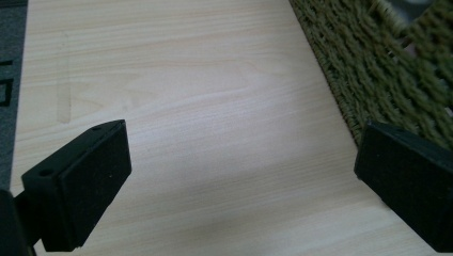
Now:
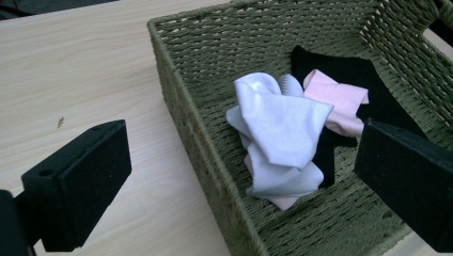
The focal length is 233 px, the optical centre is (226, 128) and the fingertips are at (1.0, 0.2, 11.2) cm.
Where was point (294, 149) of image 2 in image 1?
out of view
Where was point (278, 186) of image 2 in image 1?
out of view
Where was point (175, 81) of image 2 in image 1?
out of view
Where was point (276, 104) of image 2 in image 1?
out of view
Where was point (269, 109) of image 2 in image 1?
out of view
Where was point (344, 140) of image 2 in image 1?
out of view
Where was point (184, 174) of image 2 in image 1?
[298, 53]
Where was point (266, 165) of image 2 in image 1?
out of view
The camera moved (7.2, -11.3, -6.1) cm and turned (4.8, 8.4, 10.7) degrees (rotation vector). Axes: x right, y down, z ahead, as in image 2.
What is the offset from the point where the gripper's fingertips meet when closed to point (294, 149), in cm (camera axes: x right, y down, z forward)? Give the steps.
Same point in image 1: out of view, so can't triangulate
Estimated depth: about 21.0 cm
Right of the camera = (x - centre x) * depth / focal length = (294 - 226) * 21.0 / 233 = 6.1 cm
Down from the camera = (y - centre y) * depth / focal length = (149 - 128) * 21.0 / 233 = 1.9 cm
Offset = (right, down, depth) - fingertips = (6.1, 1.9, 21.0) - (1.0, 0.2, 11.2) = (5.1, 1.7, 9.8) cm
Is that point where the fingertips would close? no
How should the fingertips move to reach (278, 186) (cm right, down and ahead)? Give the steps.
Same point in image 1: out of view, so can't triangulate
Estimated depth: about 22.0 cm
Right of the camera = (x - centre x) * depth / focal length = (278 - 226) * 22.0 / 233 = 4.9 cm
Down from the camera = (y - centre y) * depth / focal length = (186 - 128) * 22.0 / 233 = 5.5 cm
Offset = (right, down, depth) - fingertips = (4.9, 5.5, 22.0) - (1.0, 0.2, 11.2) = (3.9, 5.3, 10.8) cm
Is that point where the fingertips would close? no
